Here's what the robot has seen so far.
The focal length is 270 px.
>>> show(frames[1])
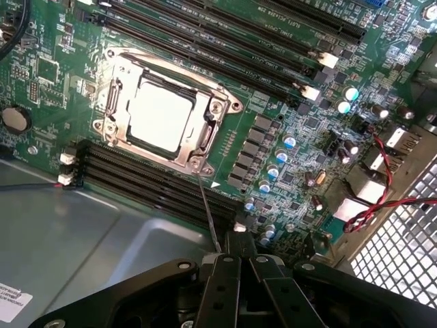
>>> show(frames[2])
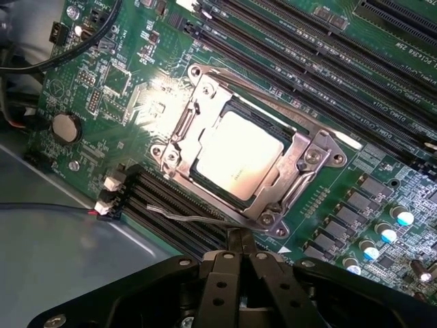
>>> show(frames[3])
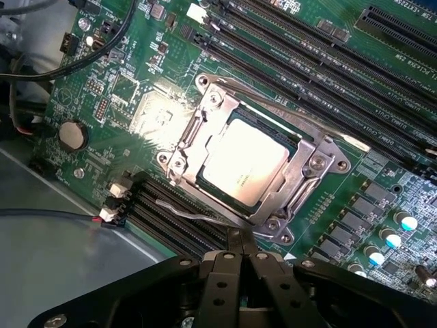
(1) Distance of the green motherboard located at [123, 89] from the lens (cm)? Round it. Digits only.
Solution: 18
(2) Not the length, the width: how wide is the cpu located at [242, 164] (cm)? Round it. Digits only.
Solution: 4
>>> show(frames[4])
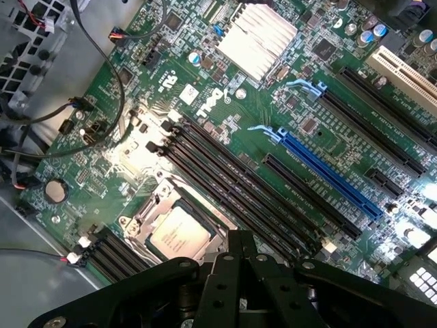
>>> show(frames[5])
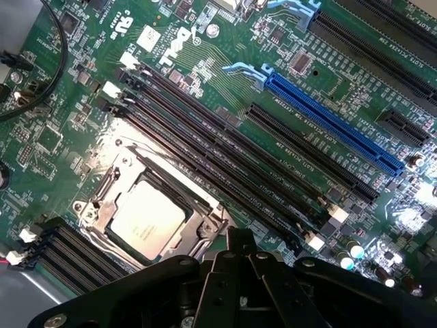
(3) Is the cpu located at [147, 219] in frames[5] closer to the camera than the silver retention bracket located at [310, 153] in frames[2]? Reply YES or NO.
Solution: NO
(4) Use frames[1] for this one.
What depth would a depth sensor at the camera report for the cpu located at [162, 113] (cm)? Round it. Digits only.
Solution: 19
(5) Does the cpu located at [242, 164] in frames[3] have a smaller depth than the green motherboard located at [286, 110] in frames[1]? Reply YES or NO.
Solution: YES
